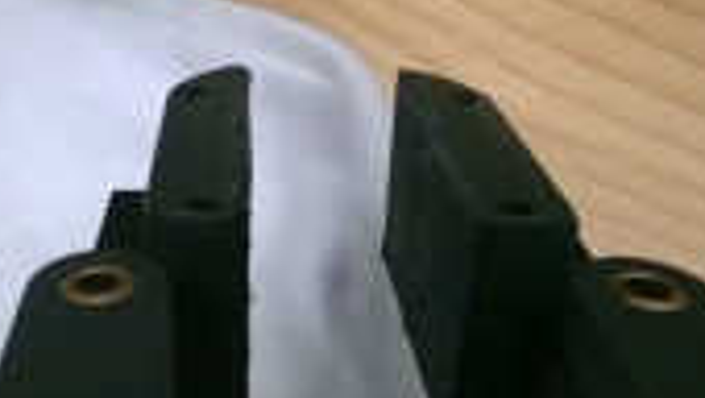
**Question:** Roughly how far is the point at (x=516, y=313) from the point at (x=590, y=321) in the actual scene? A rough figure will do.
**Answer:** 0.01 m.

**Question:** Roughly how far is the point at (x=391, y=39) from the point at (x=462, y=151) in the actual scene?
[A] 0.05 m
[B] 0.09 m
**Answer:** [B] 0.09 m

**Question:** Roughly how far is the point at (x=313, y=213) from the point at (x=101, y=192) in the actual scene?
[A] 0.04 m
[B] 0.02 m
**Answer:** [A] 0.04 m

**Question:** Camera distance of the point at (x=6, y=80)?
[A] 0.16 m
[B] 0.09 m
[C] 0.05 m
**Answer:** [A] 0.16 m

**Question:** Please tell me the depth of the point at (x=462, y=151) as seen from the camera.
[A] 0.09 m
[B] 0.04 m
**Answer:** [A] 0.09 m

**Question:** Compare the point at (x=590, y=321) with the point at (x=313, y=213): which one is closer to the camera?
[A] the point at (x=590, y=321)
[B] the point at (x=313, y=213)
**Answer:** [A] the point at (x=590, y=321)

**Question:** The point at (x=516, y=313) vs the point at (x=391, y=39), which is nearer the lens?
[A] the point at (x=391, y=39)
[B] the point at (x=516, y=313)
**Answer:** [B] the point at (x=516, y=313)

